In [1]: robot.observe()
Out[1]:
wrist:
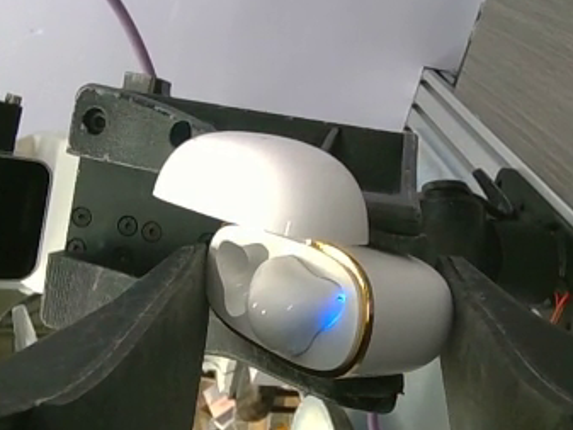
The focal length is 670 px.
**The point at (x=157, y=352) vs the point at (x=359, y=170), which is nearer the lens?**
The point at (x=157, y=352)

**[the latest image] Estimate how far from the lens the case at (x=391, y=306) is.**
113 millimeters

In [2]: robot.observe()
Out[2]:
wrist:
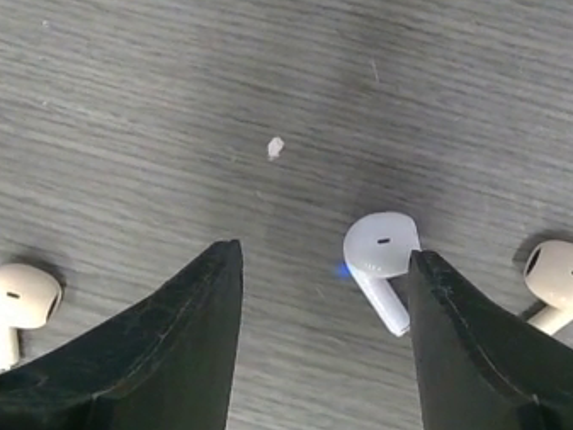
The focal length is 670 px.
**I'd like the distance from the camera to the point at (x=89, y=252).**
171 millimeters

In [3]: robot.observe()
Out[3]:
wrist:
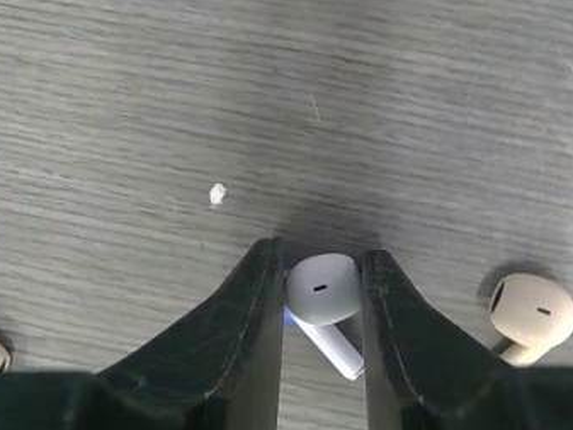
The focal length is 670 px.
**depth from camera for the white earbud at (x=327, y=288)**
144 millimeters

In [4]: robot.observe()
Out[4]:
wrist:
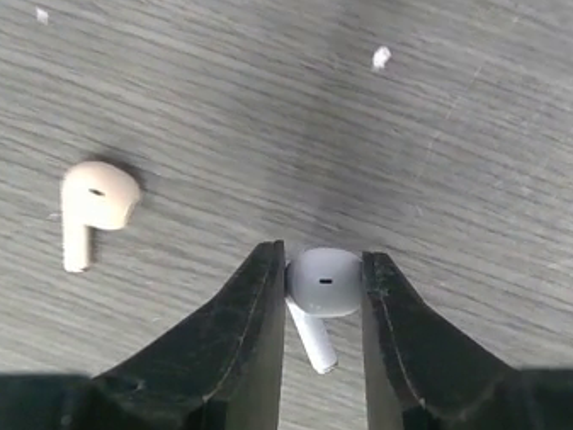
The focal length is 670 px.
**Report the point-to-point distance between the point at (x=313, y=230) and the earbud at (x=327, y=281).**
21 millimeters

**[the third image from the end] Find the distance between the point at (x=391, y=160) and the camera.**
154 millimeters

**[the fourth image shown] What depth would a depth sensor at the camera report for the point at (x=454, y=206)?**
157 millimeters

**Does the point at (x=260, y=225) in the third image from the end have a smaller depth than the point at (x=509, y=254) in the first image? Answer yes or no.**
Yes

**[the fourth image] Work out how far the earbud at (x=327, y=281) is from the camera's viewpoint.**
146 millimeters

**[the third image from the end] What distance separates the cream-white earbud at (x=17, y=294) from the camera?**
165 millimeters

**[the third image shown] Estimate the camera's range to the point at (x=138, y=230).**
155 millimeters

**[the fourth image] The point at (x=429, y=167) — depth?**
155 millimeters

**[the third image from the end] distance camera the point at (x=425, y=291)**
120 millimeters

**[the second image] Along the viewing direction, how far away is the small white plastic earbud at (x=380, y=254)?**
148 millimeters

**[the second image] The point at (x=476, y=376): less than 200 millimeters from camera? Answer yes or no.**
Yes

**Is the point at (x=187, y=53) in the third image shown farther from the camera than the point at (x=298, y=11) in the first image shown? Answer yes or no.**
No

